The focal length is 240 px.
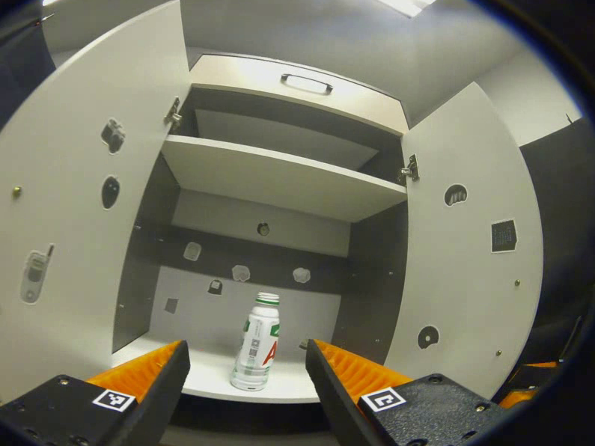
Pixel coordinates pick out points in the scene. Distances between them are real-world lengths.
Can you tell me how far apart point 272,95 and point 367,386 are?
0.511m

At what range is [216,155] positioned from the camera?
388 mm

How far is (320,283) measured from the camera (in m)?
0.614

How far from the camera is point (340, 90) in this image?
1.535 feet

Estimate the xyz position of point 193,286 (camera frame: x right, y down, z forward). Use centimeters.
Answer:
(-24.9, 17.7, 52.4)

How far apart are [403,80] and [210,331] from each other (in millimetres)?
2125

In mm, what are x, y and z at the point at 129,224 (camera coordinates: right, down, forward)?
(-229, 1, 269)

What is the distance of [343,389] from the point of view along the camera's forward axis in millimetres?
86

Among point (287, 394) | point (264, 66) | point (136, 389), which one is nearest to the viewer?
point (136, 389)

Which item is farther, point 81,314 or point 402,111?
point 402,111

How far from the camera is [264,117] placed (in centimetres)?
49.0

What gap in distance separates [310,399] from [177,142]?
55.2 cm

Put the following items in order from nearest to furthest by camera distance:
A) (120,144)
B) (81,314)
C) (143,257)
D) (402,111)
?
(81,314)
(120,144)
(143,257)
(402,111)

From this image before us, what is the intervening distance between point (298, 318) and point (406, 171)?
0.472 metres

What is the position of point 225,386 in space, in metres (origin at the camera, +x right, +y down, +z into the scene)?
(-0.103, 0.313, 0.300)

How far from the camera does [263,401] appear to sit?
0.280 m

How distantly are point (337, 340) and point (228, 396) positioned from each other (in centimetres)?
35.8

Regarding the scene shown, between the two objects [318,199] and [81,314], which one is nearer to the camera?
[81,314]

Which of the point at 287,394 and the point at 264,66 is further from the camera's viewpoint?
the point at 264,66

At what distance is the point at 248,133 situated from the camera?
55.9 cm

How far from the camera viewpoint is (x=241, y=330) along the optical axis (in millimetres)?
535

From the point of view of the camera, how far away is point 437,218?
1.146ft

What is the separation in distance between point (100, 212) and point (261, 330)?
28.9cm
